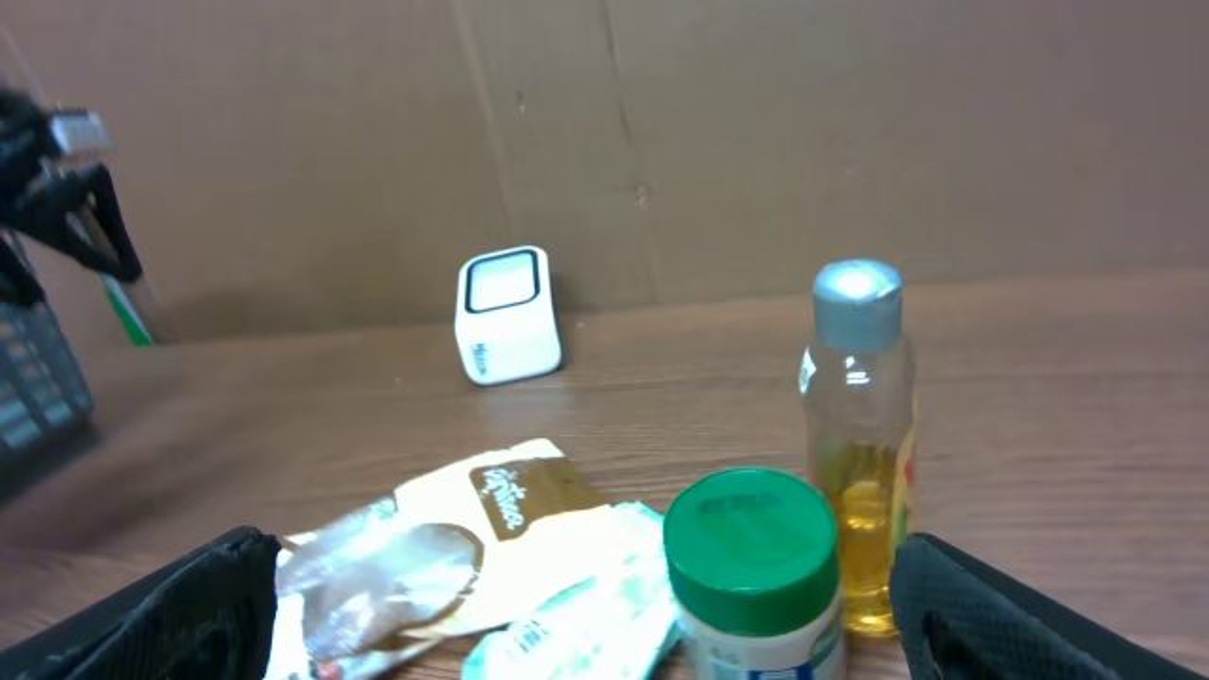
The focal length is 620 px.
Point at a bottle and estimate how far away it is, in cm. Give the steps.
Location: (860, 454)
Edges: (809, 451), (912, 445)
Size in pixels = sqrt((912 - 809)^2 + (451 - 445)^2) = 103 px
Actual size ≈ 3.8 cm
Depth = focal length * actual size / size in pixels = 620 * 3.8 / 103 = 22.9 cm
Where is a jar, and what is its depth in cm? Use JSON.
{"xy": [750, 548], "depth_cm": 21.9}
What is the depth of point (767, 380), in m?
0.48
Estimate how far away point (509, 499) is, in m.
0.35
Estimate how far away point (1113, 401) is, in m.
0.38
